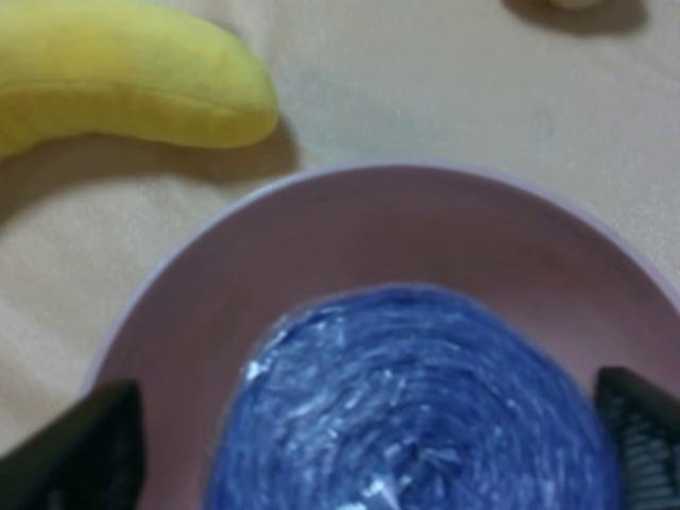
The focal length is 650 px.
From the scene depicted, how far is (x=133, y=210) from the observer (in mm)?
240

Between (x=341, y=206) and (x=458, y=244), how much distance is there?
0.04 metres

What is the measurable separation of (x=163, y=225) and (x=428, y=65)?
0.12 m

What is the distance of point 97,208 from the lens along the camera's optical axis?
24.0 centimetres

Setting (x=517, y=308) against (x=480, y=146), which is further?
(x=480, y=146)

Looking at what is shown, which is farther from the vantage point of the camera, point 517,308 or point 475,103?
point 475,103

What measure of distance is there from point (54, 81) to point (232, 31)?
0.245 feet

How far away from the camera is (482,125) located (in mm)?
247

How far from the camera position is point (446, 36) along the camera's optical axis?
0.853ft

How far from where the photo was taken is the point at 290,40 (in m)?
0.26

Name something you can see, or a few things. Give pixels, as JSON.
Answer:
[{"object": "canister", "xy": [414, 404]}]

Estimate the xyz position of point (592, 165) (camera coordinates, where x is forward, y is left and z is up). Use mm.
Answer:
(240, -92, 33)

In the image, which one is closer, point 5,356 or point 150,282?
point 150,282

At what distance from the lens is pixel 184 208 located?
0.24 m

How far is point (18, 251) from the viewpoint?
0.774ft

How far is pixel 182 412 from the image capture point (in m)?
0.18

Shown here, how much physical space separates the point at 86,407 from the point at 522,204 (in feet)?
0.36

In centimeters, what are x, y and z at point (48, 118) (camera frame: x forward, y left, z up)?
(23.3, 10.5, 4.9)
